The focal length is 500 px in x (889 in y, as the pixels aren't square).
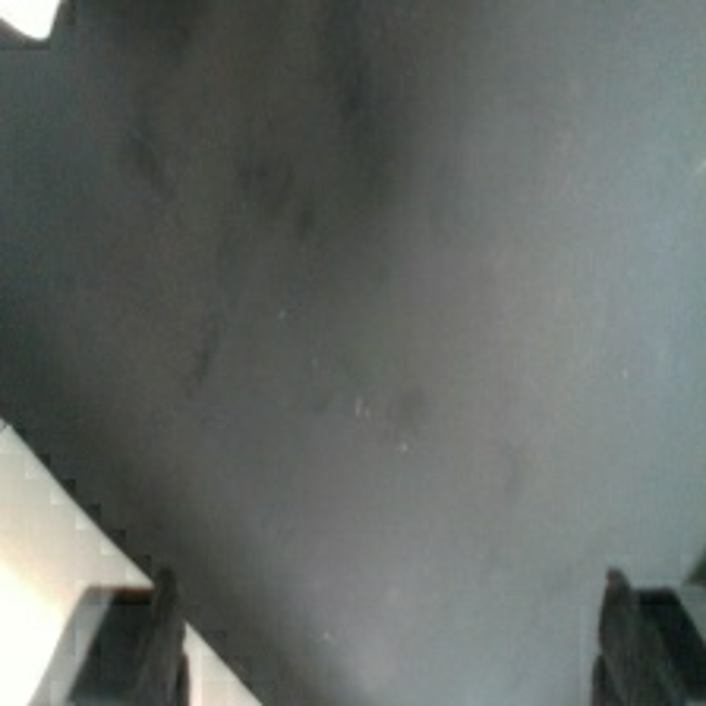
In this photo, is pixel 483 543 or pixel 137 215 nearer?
pixel 137 215

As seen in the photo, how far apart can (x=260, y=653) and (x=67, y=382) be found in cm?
7.1

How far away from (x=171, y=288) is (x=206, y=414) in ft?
0.07

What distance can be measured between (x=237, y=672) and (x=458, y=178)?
0.11 m

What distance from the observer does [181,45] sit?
12.2cm

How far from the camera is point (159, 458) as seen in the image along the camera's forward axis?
0.14m

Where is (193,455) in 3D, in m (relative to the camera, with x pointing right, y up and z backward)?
(-0.047, -0.017, -0.143)

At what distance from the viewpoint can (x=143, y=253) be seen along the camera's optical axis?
0.13 meters

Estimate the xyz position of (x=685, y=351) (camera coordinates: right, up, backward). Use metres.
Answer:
(0.095, -0.001, -0.146)

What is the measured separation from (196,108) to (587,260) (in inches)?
4.20

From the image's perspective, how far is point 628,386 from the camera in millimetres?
147

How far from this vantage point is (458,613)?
15.9 centimetres

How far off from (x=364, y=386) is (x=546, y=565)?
0.07 metres

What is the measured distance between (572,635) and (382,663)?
0.06 meters

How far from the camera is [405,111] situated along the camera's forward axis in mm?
128

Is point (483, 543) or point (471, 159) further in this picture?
point (483, 543)

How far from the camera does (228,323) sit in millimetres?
136

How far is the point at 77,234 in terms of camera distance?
0.13 metres

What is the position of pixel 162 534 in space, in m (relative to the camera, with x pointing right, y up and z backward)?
(-0.058, -0.031, -0.147)

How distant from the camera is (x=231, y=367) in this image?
5.44 inches
